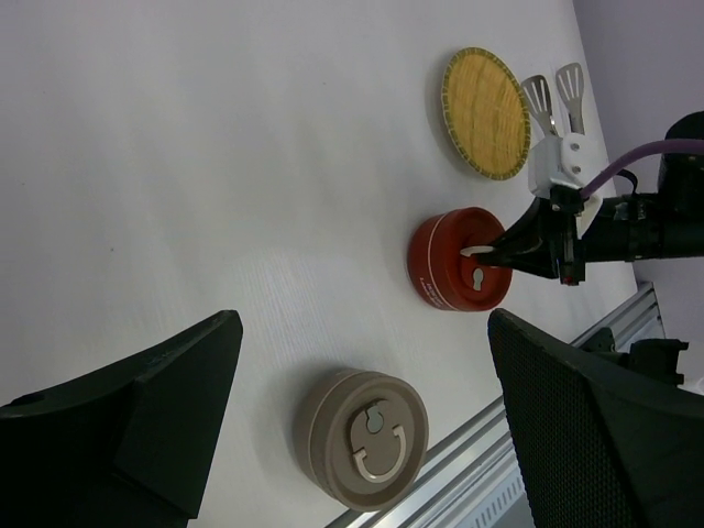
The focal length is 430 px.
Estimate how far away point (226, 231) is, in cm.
37.4
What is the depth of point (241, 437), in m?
0.367
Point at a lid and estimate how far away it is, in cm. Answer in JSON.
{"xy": [363, 435], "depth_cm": 36.3}
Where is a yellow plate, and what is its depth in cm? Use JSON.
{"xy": [485, 109], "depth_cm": 58.4}
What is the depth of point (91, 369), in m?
0.309
